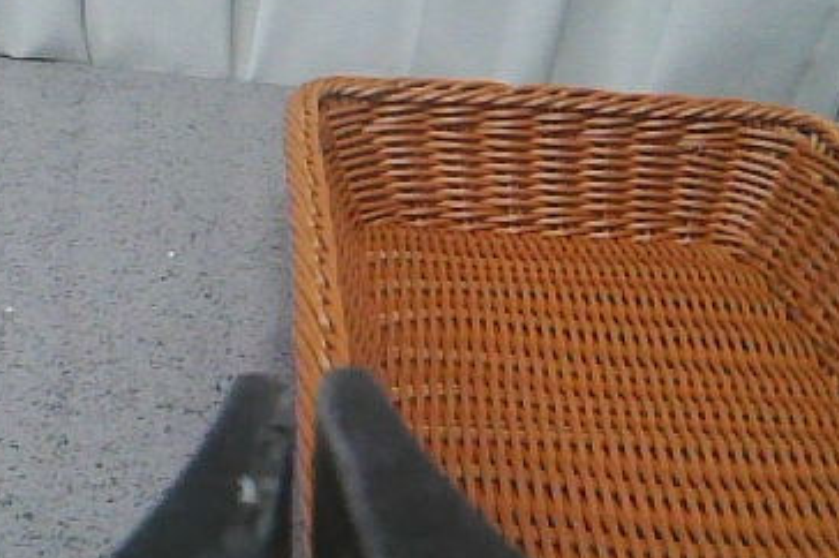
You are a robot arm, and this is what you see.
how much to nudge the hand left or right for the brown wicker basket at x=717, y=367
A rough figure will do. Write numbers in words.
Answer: fifteen centimetres to the right
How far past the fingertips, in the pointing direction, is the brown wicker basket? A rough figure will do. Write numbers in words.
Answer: twenty-six centimetres
